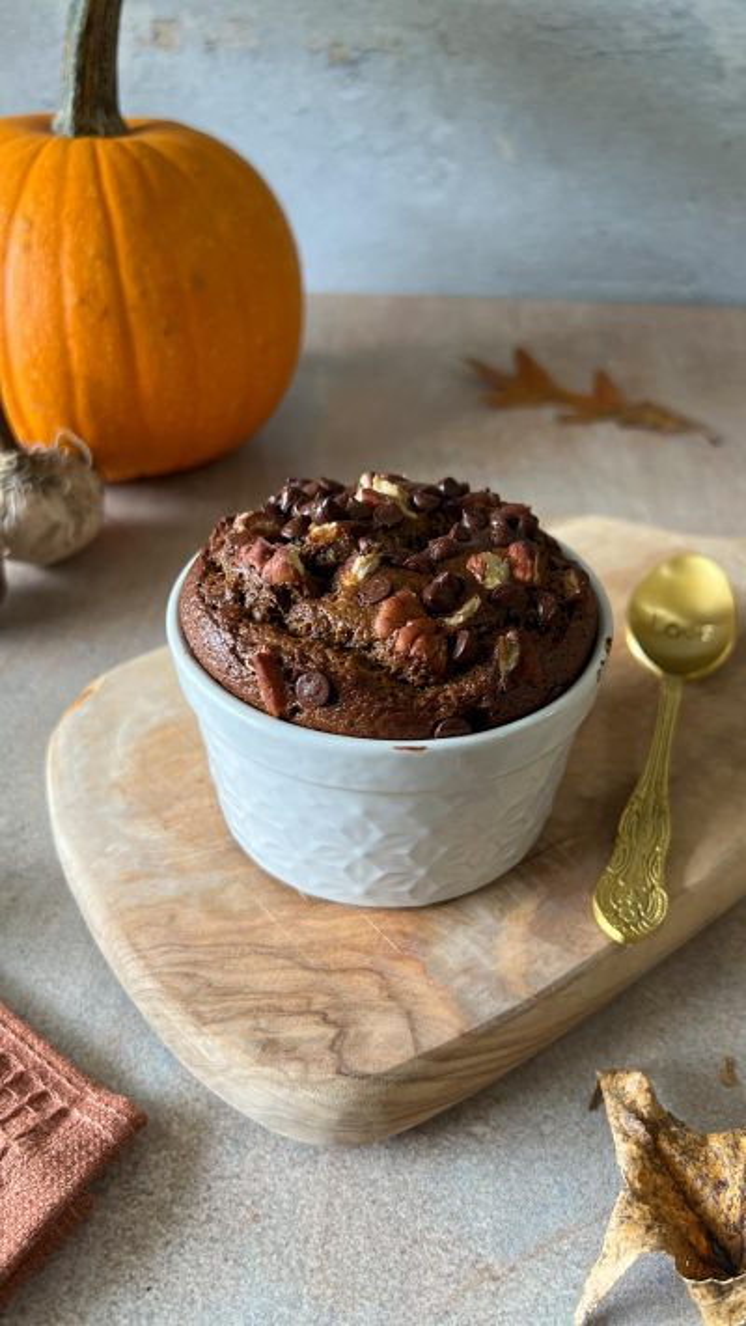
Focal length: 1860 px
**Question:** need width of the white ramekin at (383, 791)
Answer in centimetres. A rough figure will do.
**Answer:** about 8 centimetres

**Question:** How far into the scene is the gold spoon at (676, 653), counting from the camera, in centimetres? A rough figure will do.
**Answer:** about 47 centimetres

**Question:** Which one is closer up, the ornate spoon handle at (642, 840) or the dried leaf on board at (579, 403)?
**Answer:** the ornate spoon handle

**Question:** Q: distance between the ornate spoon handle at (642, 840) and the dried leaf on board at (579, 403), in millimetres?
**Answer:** about 288 millimetres

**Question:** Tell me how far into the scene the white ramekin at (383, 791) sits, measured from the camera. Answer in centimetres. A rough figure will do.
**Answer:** about 38 centimetres

